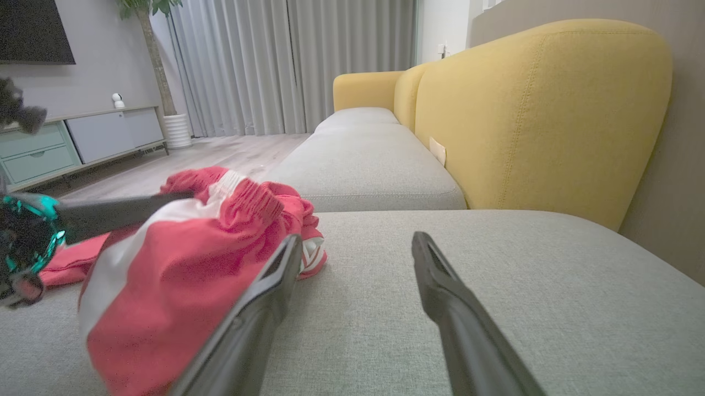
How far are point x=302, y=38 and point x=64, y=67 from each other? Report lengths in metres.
2.362m

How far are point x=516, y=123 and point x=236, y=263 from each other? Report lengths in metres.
0.561m

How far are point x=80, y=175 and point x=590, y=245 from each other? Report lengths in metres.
3.271m

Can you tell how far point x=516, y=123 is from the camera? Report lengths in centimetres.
51.8cm

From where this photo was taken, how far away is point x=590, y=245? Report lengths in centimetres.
35.2cm

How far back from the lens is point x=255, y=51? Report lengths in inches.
132.8in

